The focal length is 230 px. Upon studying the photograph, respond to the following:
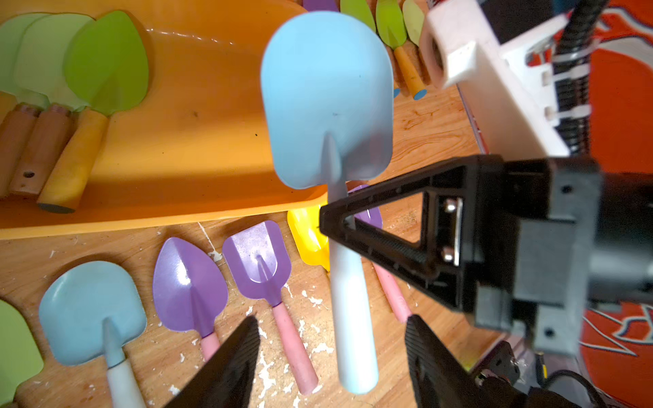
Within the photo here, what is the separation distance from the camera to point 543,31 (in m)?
0.11

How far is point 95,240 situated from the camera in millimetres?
244

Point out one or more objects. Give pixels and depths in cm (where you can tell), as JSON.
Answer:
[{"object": "pale handle", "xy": [353, 318]}, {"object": "storage box", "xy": [176, 140], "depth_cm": 28.2}]

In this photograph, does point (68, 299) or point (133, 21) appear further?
point (133, 21)

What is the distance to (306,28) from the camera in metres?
0.13

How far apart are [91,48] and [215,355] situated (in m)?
0.35

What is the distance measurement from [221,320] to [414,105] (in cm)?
46.9

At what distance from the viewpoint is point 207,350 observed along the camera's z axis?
0.845ft

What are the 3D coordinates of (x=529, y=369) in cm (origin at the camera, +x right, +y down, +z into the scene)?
(41.1, 33.4, 47.1)

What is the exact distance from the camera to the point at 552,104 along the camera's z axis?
0.12 meters

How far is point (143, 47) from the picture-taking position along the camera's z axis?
26.7cm

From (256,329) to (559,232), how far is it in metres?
0.12

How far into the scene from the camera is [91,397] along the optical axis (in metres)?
0.23

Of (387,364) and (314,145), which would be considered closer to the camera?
(314,145)

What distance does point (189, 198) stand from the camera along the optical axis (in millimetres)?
280

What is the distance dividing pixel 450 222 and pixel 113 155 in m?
0.34

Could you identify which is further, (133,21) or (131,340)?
(133,21)

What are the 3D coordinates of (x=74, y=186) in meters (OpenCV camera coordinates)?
(-0.246, -0.009, 0.219)
